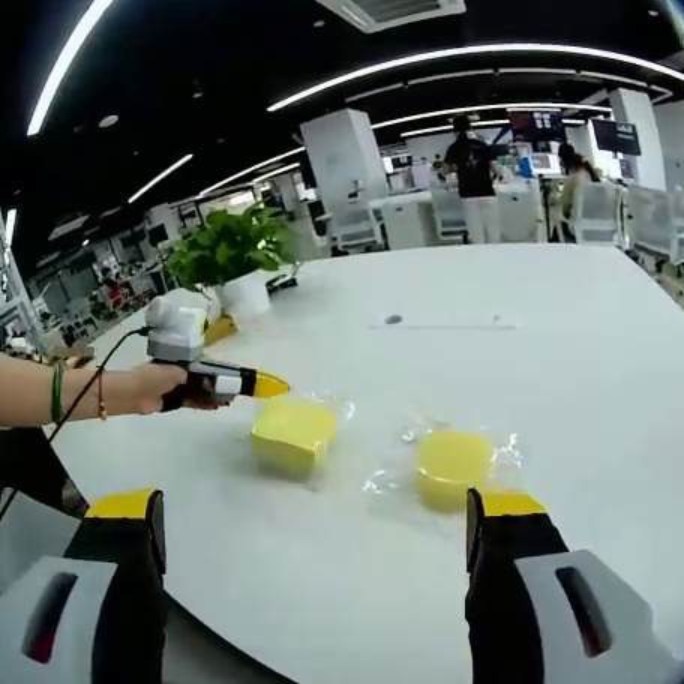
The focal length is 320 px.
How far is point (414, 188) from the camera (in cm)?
480.5
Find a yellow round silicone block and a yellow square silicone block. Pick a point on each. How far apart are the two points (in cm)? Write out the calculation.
Yellow round silicone block: at (455, 459), depth ~ 26.3 cm
Yellow square silicone block: at (293, 429), depth ~ 36.8 cm
Offset across the image ~ 15.6 cm
Depth offset = 36.8 - 26.3 = 10.5 cm
Straight-line distance = sqrt(offset across the image**2 + depth offset**2) = sqrt(15.6**2 + 10.5**2) = 18.8 cm
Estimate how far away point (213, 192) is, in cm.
522.8
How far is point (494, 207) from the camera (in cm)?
223.0
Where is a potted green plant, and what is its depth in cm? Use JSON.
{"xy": [230, 255], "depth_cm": 73.6}
